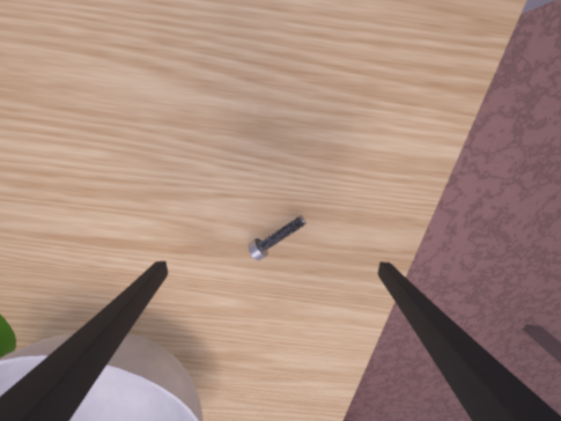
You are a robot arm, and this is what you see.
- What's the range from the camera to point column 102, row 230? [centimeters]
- about 16.4 centimeters
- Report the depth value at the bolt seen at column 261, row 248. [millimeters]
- about 157 millimeters
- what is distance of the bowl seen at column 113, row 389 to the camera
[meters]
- about 0.235 meters
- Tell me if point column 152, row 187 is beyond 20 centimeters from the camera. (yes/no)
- no
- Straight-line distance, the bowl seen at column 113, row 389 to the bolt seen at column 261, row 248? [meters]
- about 0.246 meters
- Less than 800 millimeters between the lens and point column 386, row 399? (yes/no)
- no
